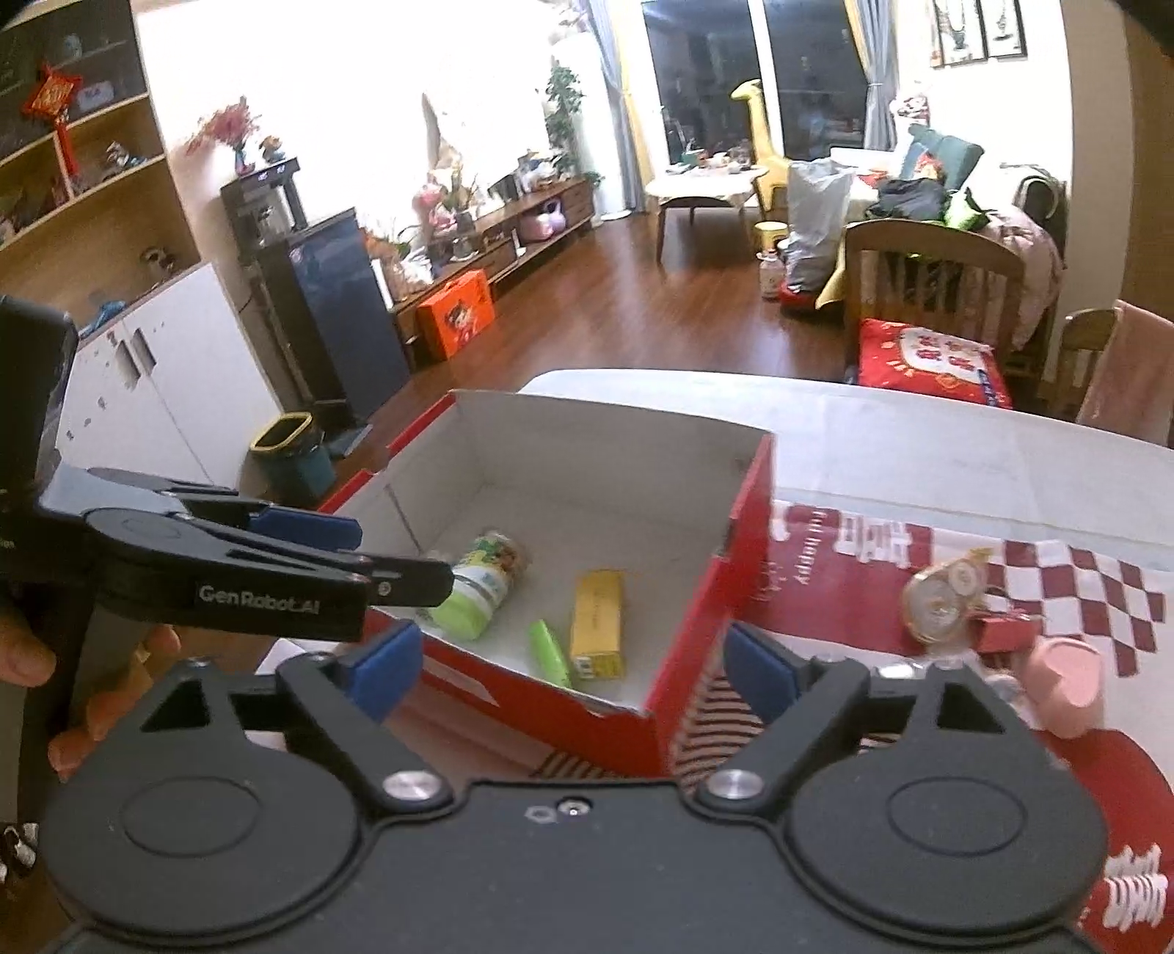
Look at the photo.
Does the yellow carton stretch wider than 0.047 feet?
yes
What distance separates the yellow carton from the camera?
1.0 feet
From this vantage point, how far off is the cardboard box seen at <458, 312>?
8.3 feet
